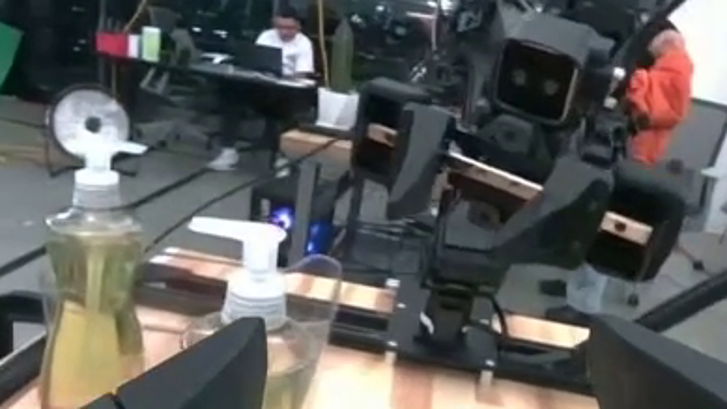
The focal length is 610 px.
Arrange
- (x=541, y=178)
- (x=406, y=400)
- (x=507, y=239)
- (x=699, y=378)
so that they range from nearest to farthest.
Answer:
(x=699, y=378) < (x=507, y=239) < (x=541, y=178) < (x=406, y=400)

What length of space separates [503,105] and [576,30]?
0.182 feet

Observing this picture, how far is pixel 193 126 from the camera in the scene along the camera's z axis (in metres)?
4.400

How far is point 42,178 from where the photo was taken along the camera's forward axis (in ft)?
12.443

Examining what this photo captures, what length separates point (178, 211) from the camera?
134.12 inches

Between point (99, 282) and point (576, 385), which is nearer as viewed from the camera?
point (99, 282)

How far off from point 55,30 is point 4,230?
2386 millimetres

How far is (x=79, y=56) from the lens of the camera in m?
4.725

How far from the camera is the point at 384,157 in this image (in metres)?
0.386

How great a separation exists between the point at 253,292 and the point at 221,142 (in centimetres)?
425.2

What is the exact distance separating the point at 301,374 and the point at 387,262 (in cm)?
219.0

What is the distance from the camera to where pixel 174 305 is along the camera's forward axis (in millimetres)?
704

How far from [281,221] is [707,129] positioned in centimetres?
237.8

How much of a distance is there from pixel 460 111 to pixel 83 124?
12.434 ft

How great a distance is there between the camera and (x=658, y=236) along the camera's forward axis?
1.102ft

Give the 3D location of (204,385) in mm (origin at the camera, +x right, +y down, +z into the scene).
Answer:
(-21, 23, 77)

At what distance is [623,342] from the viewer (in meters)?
0.092

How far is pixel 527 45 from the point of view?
1.081 ft

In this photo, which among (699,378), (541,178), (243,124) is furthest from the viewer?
(243,124)

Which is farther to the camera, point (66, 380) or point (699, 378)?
point (66, 380)

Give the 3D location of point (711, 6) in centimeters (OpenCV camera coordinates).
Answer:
(206.3, -117.2, 359.9)

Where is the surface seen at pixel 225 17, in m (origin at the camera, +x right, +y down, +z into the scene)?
(-0.981, -1.323, 4.411)
